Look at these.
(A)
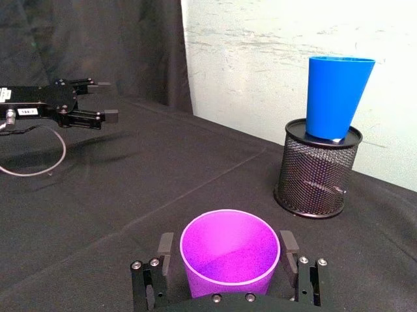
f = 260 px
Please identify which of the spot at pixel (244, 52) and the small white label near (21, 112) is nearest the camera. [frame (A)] The small white label near (21, 112).
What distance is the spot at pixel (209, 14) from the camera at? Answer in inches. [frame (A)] 34.4 inches.
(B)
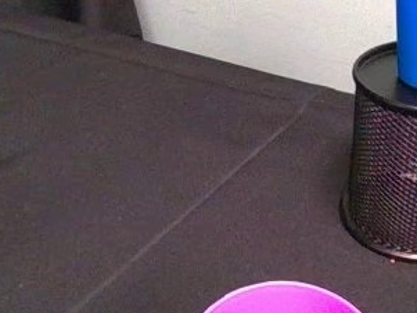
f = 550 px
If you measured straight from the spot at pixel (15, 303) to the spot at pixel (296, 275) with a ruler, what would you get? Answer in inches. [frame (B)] 6.0 inches.
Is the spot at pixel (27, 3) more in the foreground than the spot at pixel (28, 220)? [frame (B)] Nope.
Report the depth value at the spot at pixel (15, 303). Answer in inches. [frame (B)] 11.8 inches.
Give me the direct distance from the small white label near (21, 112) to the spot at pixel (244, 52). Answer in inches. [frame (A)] 26.1 inches.
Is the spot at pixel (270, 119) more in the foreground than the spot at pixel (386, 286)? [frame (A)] Nope.
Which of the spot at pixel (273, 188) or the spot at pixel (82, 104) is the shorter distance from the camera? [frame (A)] The spot at pixel (273, 188).
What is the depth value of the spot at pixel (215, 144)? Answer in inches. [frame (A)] 19.6 inches.
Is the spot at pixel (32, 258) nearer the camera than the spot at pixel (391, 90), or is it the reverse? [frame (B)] The spot at pixel (391, 90).
